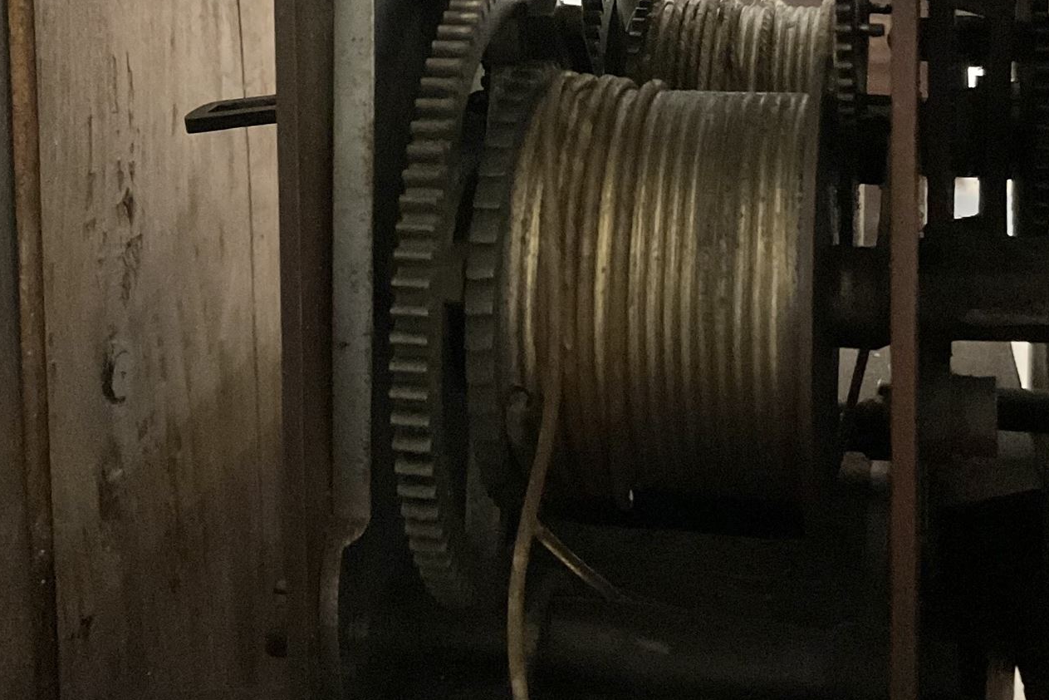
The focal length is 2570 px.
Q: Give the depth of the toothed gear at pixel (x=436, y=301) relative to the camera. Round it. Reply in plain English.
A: The toothed gear at pixel (x=436, y=301) has a depth from the camera of 27 cm.
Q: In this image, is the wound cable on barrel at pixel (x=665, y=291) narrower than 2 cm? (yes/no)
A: No
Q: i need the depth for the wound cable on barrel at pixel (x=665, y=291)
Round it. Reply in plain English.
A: In this image, the depth of the wound cable on barrel at pixel (x=665, y=291) is roughly 28 cm.
